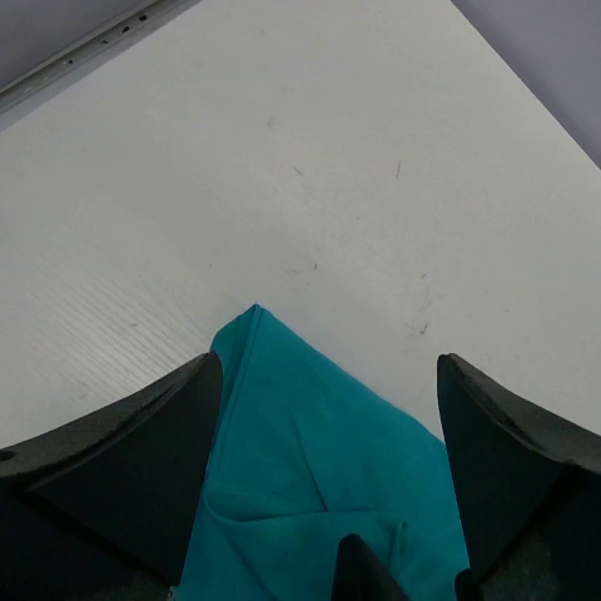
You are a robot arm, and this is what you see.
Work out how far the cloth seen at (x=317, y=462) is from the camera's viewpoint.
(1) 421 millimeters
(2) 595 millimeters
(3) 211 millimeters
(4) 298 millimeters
4
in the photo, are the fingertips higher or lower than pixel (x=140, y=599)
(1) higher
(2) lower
1
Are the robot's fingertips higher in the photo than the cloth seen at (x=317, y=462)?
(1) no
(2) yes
2
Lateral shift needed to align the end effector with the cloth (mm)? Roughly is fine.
left by 13 millimeters
